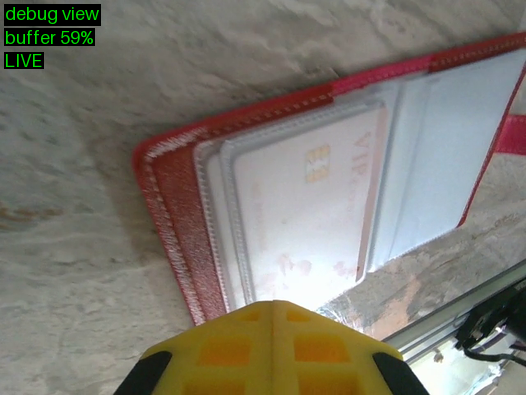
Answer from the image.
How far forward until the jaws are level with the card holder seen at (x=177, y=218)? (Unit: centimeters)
1.1 cm.
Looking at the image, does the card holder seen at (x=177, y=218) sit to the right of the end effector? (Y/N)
N.
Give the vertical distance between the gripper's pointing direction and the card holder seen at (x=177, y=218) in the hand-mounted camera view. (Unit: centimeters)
Up: 2.7 cm.
